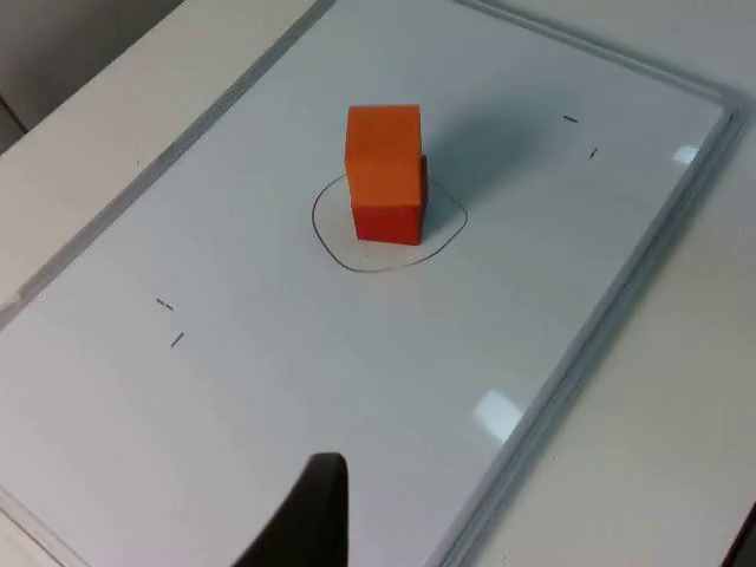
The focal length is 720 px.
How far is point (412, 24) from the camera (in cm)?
68.4
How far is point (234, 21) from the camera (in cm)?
72.0
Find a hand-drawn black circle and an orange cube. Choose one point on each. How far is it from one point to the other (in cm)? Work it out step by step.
Hand-drawn black circle: at (434, 182), depth ≈ 59.0 cm
Orange cube: at (386, 168), depth ≈ 48.4 cm
Offset in the image plane ≈ 4.0 cm
Depth offset = 59.0 - 48.4 = 10.6 cm
Total distance = sqrt(offset in the image plane^2 + depth offset^2) = sqrt(4.0^2 + 10.6^2) = 11.3 cm
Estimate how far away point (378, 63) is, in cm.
66.2
